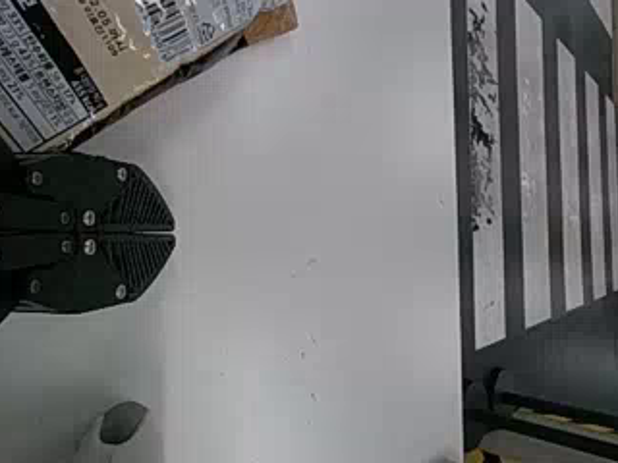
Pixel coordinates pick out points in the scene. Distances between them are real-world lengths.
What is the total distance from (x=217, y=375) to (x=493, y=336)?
240.6 centimetres

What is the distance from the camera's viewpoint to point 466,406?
6.545ft

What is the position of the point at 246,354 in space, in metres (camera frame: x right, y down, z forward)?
(-0.036, 0.071, 0.243)

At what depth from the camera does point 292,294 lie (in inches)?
10.63

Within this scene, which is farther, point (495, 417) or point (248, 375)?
point (495, 417)

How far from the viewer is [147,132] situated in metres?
0.207

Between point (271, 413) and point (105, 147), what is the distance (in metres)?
0.177

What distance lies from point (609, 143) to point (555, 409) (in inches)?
154.97

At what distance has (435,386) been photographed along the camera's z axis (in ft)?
1.285

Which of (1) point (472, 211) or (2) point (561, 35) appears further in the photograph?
(2) point (561, 35)

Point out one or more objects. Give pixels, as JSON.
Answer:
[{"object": "bag", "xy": [120, 47]}]

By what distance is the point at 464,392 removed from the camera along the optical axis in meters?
2.020

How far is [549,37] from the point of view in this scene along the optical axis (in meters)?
3.298

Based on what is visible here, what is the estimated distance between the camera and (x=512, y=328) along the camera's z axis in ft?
8.289

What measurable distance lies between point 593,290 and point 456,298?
4465 millimetres

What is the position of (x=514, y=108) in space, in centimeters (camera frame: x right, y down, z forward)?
(131.7, -78.7, 268.6)

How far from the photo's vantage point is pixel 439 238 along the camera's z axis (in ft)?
1.332

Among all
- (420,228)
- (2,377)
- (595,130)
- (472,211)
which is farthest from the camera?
(595,130)
